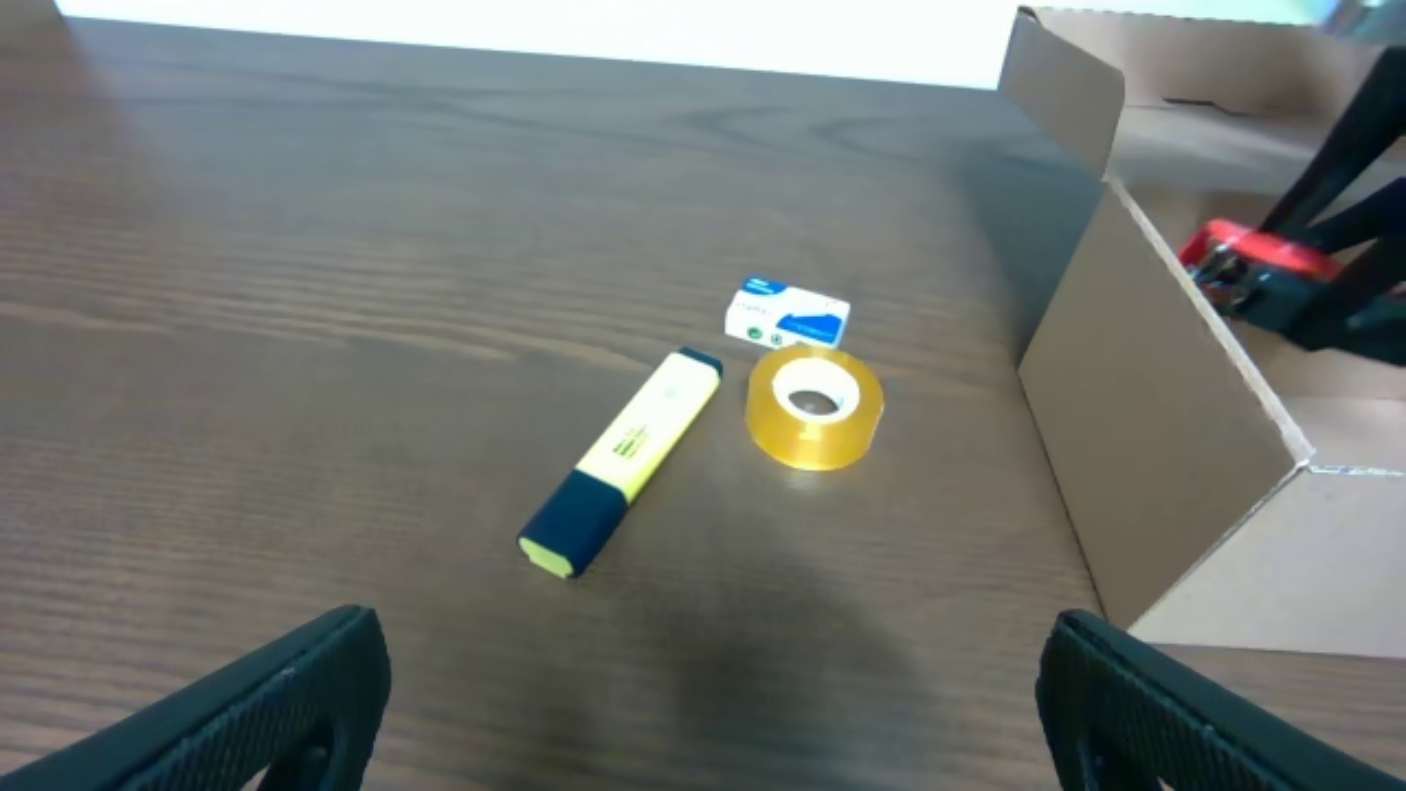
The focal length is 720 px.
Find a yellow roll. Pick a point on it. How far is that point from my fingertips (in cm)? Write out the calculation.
Where the fingertips would meet: pixel (701, 648), depth ≈ 9.5 cm
Yellow roll: pixel (807, 440), depth ≈ 28.1 cm
Forward = object depth − fingertip depth = 28.1 − 9.5 = 18.6 cm
Right of the fingertips ≈ 4.0 cm
Down from the fingertips ≈ -1.6 cm
Straight-line distance = √(forward² + right² + down²) = √(18.6² + 4.0² + (-1.6)²) = 19.1 cm
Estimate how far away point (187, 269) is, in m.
0.354
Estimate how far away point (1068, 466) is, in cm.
27.5
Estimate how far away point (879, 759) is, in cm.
21.3
